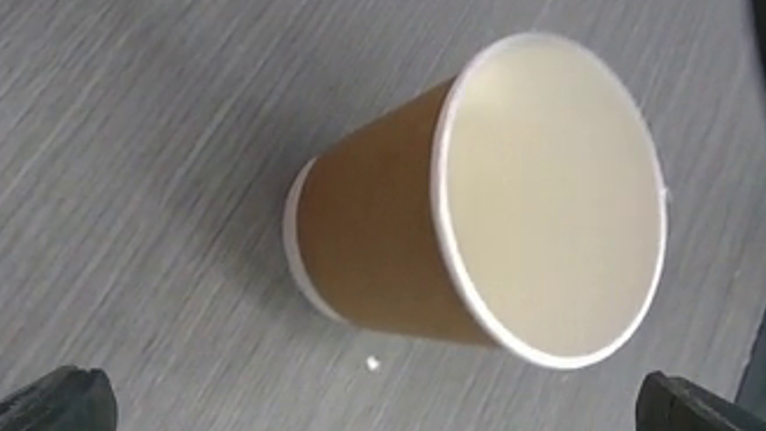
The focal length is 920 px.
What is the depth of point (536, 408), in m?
0.36
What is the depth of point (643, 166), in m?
0.27
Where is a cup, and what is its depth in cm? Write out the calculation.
Position in the image: (508, 150)
Edges: (323, 152), (665, 226)
Size in pixels = √((665 − 323)² + (226 − 152)²) = 350 px
Real size ≈ 10.3 cm
Distance from the camera = focal length × real size / size in pixels = 920 × 10.3 / 350 = 27.1 cm
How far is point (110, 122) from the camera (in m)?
0.26
